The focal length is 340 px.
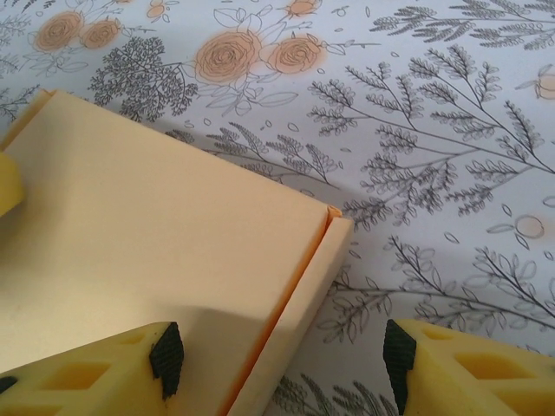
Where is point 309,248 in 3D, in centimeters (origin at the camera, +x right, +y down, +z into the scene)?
(0.9, 1.3, 10.7)

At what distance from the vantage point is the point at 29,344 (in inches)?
4.42

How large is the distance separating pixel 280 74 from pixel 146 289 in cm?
13.1

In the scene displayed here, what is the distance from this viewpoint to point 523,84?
149mm

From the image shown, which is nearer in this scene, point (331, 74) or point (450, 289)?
point (450, 289)

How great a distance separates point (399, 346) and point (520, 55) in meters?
0.151

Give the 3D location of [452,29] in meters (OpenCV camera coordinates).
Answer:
(0.087, -0.090, 0.169)

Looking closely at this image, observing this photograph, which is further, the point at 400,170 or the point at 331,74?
the point at 331,74

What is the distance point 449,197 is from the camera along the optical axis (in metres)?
0.137

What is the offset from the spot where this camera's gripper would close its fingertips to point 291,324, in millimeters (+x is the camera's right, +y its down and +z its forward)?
(2, -1, 7)

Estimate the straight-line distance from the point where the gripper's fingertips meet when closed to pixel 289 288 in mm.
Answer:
15

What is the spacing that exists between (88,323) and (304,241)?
0.249 ft

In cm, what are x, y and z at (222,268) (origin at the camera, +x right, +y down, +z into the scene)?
(-1.8, 1.9, 10.8)

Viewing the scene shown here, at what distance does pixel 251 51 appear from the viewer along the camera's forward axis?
0.639 ft

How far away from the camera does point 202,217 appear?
0.116m

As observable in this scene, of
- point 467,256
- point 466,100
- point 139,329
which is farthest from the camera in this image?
point 466,100

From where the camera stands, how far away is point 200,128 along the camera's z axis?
0.592ft

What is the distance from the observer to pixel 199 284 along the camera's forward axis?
4.21 inches

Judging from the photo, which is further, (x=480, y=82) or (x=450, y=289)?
(x=480, y=82)

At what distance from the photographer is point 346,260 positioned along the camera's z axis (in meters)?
0.136

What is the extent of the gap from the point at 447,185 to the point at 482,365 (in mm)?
84

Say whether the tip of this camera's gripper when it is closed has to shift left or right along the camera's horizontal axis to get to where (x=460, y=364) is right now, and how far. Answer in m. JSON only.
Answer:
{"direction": "right", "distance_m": 0.034}

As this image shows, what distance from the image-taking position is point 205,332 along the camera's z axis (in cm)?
10.2

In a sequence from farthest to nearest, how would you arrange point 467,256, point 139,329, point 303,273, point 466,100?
point 466,100 > point 467,256 > point 303,273 > point 139,329

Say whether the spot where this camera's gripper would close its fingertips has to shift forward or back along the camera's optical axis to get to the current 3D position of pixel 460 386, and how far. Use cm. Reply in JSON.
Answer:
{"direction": "back", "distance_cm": 3.5}

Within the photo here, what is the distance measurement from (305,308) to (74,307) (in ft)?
0.256

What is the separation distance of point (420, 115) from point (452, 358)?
0.117 m
